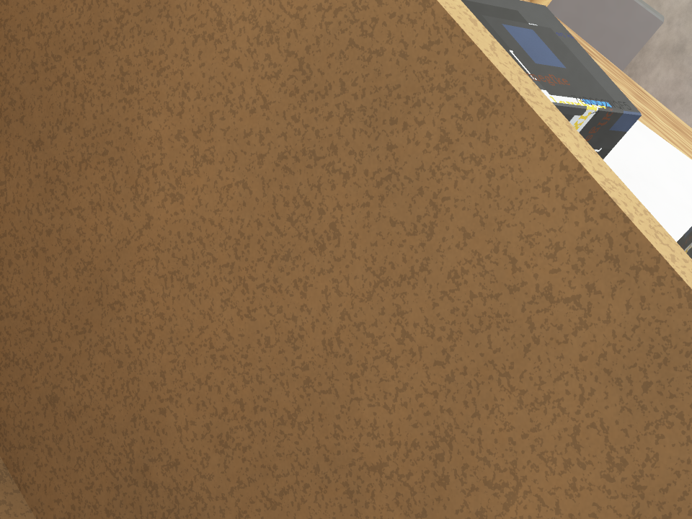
<question>In this picture, how far from the camera is pixel (x=495, y=311)? Answer in a sentence.</question>
<answer>Seen from the camera, pixel (x=495, y=311) lies at a depth of 257 millimeters.</answer>
<question>What's the depth to pixel (x=664, y=459)? Answer in a sentence.</question>
<answer>The distance from the camera to pixel (x=664, y=459) comes out to 237 millimeters.</answer>
<question>Measure how far pixel (x=99, y=269) and pixel (x=664, y=459) are from each other. Answer in a sentence.</question>
<answer>Measured point to point, pixel (x=99, y=269) and pixel (x=664, y=459) are 145 millimeters apart.</answer>
